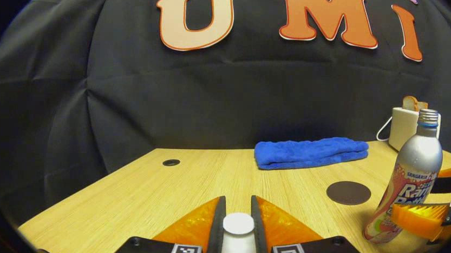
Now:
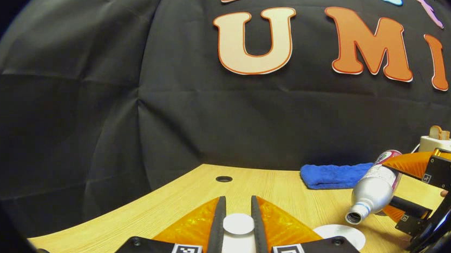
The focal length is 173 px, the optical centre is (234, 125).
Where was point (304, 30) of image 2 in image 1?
[248, 1]
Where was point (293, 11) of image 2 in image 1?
out of view
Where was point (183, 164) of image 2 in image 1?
[135, 150]
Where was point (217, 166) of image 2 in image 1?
[168, 149]
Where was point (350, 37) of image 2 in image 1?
[299, 3]
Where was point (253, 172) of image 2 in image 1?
[204, 154]
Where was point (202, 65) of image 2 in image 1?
[146, 46]
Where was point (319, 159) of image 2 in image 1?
[273, 135]
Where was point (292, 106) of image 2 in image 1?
[237, 79]
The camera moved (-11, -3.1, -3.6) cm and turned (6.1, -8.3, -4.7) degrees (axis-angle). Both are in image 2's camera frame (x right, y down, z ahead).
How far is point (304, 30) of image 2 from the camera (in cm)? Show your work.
Same point in image 1: (248, 1)
Lens distortion: too large to triangulate
Estimated depth ≈ 53.2 cm
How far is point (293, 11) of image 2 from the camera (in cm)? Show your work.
Same point in image 1: out of view, so can't triangulate
Estimated depth ≈ 52.4 cm
